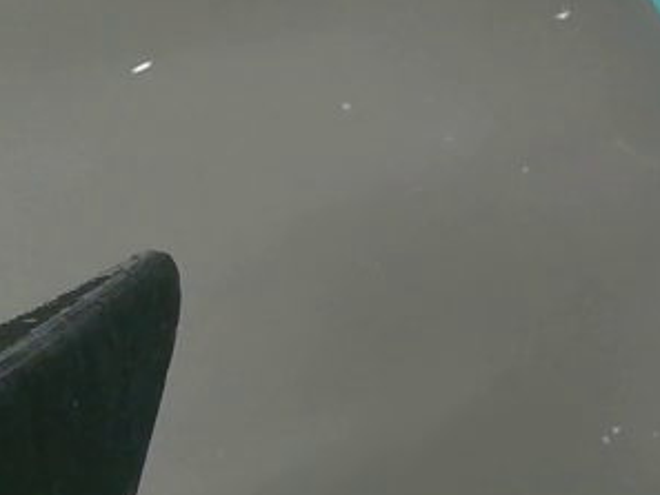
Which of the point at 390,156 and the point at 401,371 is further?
the point at 390,156

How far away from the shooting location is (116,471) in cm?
13.2

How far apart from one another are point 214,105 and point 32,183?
0.258ft

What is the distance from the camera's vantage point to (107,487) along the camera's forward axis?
0.421 feet

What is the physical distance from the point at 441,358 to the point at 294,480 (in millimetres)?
69

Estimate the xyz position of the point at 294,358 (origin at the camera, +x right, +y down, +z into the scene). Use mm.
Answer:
(-12, 41, 340)

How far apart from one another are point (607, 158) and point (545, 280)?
6.1cm

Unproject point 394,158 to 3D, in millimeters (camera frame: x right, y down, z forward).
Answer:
(27, -37, 361)

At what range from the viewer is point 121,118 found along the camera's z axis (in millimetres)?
376

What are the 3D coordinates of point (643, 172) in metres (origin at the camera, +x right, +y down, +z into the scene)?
(0.132, -0.031, 0.351)

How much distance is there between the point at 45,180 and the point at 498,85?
19.1cm

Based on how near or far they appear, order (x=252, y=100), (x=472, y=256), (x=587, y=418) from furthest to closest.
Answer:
1. (x=252, y=100)
2. (x=472, y=256)
3. (x=587, y=418)

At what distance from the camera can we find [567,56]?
370 millimetres

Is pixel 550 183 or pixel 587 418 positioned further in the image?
pixel 550 183

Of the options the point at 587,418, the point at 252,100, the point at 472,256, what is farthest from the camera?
the point at 252,100

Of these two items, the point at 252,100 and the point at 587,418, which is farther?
the point at 252,100

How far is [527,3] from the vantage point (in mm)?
379

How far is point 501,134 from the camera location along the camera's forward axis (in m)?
0.36

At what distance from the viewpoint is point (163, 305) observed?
0.15 m

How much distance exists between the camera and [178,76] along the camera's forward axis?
1.247ft

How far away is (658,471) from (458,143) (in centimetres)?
15.1

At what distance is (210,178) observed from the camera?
365mm

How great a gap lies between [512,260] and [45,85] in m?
0.21
